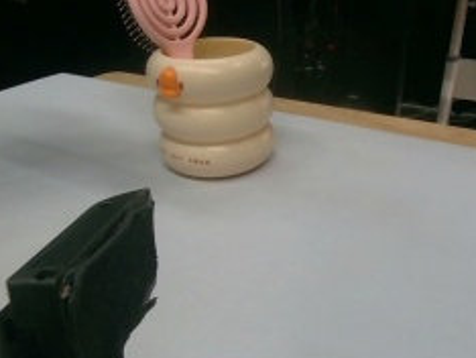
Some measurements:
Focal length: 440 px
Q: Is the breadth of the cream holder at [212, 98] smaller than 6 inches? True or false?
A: true
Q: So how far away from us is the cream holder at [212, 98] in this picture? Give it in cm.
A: ~33.1 centimetres
